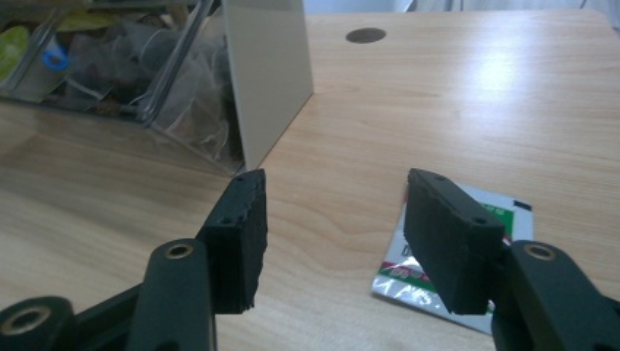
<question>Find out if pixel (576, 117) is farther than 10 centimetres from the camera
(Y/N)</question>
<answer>Y</answer>
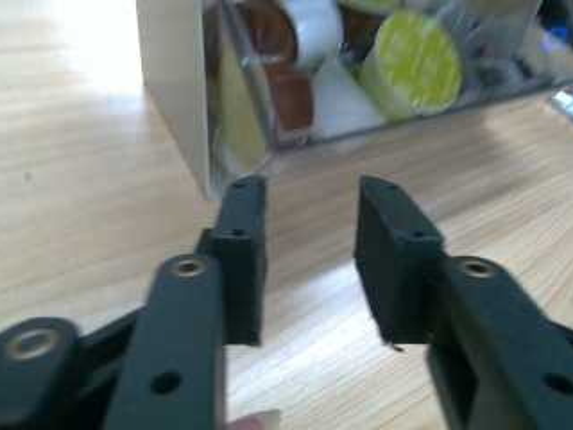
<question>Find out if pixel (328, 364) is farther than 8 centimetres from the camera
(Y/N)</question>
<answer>Y</answer>
